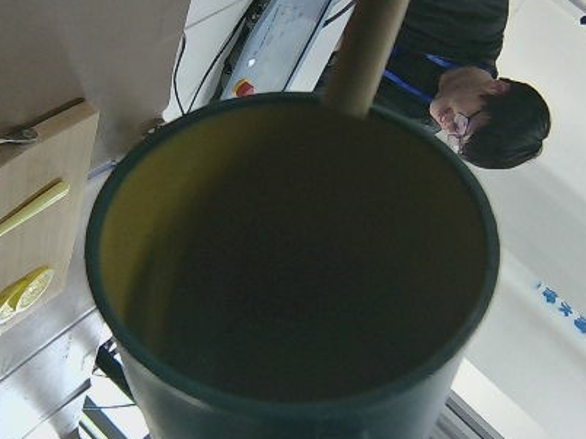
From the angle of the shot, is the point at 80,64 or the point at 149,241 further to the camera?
the point at 80,64

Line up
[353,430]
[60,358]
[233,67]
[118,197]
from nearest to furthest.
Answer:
1. [353,430]
2. [118,197]
3. [233,67]
4. [60,358]

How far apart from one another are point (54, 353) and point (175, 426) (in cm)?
99.4

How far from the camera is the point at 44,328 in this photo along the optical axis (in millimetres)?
922

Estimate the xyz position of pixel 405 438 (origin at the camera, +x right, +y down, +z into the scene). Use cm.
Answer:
(2.1, 4.1, 13.0)

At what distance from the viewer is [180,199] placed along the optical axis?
165 mm

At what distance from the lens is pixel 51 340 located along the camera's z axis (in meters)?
0.985

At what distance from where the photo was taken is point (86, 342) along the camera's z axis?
3.736 ft

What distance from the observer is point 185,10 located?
1.952 ft

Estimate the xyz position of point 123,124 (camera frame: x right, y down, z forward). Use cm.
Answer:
(-16.7, -9.3, 66.1)

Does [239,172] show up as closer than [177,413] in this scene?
No

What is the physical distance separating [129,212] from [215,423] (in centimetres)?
5.5

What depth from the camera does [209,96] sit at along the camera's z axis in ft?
3.515

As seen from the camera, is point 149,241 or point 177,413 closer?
point 177,413

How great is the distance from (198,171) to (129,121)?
52.8 cm

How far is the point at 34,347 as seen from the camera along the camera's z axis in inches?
37.23

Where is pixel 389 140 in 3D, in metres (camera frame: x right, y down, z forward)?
(0.023, -0.019, 0.160)

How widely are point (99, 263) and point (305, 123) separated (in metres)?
0.059

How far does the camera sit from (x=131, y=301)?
16.0 centimetres

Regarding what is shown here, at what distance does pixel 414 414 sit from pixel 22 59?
42.7 cm

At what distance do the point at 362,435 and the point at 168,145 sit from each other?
0.253ft

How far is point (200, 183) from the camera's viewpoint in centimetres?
16.7

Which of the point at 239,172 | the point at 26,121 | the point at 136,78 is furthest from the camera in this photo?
the point at 136,78
